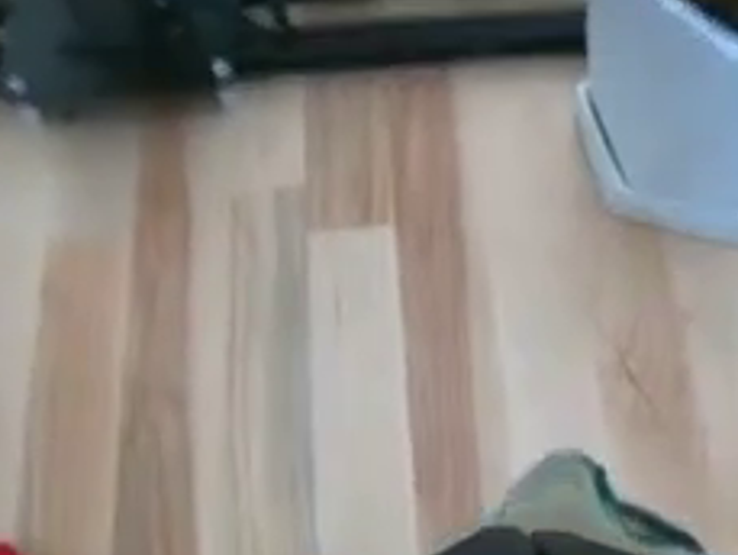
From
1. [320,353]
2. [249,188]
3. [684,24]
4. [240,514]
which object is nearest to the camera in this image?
[684,24]

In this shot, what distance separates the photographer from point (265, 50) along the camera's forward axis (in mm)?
580

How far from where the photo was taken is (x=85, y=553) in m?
0.444

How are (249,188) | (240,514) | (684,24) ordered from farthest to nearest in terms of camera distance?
1. (249,188)
2. (240,514)
3. (684,24)

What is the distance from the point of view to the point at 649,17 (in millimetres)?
421

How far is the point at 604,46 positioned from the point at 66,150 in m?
0.283

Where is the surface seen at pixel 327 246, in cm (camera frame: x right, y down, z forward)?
(-2.0, -1.4, 52.5)

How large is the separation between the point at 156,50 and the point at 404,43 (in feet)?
0.428

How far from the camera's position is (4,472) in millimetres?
468

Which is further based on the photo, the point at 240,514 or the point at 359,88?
the point at 359,88

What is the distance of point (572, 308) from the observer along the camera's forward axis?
49.5 centimetres

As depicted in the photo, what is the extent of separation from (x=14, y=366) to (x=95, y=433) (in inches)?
2.19

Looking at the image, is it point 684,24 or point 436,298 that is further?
point 436,298

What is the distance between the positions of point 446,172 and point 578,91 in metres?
0.078

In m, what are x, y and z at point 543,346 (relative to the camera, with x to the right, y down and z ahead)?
(0.081, 0.033, 0.485)

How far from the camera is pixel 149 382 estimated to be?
0.488m

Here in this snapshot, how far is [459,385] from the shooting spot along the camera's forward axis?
0.477 meters

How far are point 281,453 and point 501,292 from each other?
0.130m

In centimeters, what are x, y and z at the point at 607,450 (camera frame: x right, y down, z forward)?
(10.6, 7.6, 45.3)

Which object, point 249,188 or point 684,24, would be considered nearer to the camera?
point 684,24

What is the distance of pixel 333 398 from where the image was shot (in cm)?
47.7

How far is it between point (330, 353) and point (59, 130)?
0.203 metres

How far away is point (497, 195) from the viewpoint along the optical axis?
1.757 feet
